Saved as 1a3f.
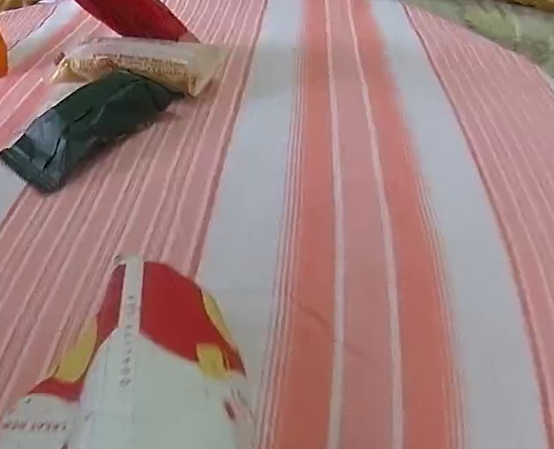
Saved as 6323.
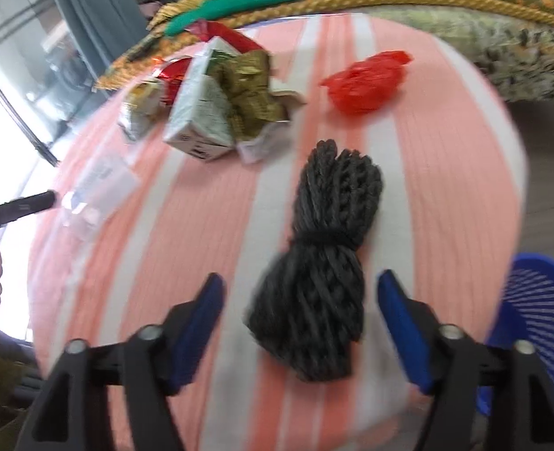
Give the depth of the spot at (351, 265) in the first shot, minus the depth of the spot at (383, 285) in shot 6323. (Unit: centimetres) 6.5
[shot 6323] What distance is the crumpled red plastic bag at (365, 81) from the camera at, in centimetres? 19.0
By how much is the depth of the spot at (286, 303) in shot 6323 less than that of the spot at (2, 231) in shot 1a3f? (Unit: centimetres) 7.3
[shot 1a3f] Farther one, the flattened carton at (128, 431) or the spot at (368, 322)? spot at (368, 322)
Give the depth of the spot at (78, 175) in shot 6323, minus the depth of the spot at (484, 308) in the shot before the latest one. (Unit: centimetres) 17.0
